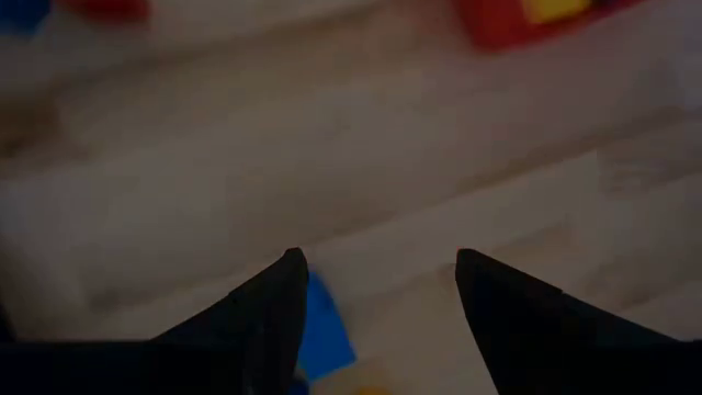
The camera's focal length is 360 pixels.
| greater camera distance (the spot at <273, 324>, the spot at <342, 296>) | The spot at <342, 296> |
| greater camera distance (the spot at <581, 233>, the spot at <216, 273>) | The spot at <581, 233> |
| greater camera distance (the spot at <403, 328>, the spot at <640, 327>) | The spot at <403, 328> |
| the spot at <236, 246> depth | 23.1 centimetres |
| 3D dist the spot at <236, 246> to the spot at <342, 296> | 8.1 centimetres |
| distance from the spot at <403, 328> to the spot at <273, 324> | 21.0 centimetres |
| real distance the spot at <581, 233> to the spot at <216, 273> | 27.6 centimetres |
